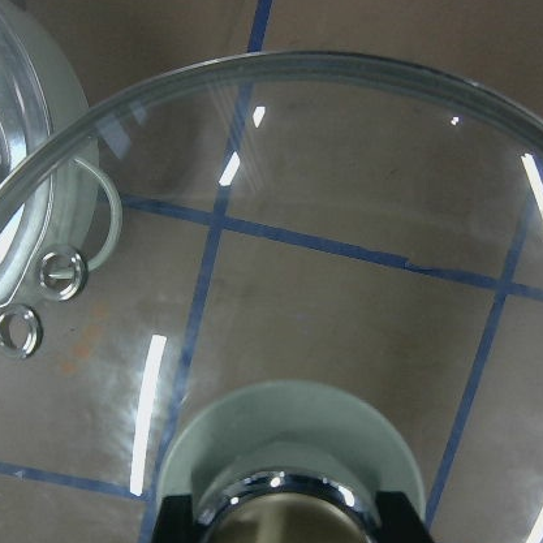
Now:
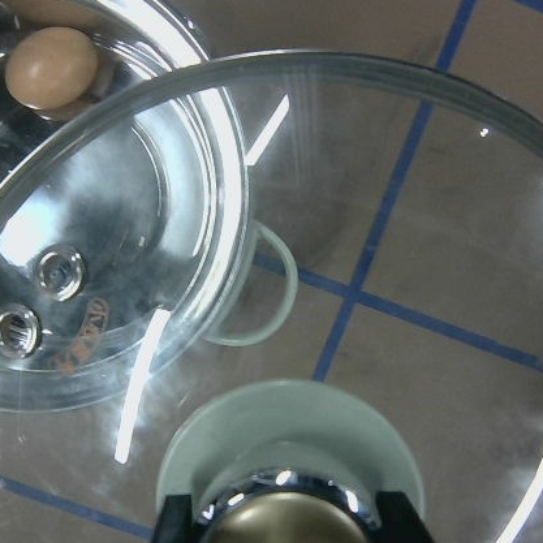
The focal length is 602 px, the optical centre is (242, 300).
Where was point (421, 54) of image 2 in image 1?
out of view
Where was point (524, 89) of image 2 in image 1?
out of view
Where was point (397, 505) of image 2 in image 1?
on the gripper
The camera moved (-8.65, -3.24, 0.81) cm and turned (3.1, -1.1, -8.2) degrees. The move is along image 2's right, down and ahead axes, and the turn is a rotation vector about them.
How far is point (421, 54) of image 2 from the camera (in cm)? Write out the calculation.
Same point in image 1: out of view, so can't triangulate
Depth ≈ 43.0 cm
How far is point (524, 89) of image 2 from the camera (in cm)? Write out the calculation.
Same point in image 1: out of view, so can't triangulate
Depth ≈ 43.4 cm
